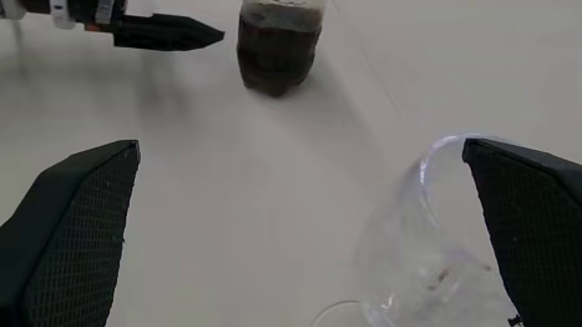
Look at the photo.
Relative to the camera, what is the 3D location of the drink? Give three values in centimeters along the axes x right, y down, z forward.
(2.2, -5.5, 38.2)
